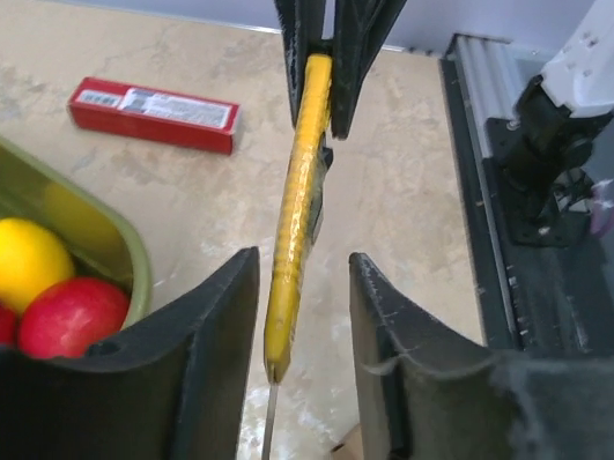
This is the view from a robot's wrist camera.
[INFO] distance camera to the yellow lemon seen at (15, 258): 33.3 cm
[INFO] TCP to the red apple seen at (82, 310) along tool axis: 6.5 cm
[INFO] TCP to the slim yellow ribbed cutter seen at (305, 173) along tool axis: 2.1 cm
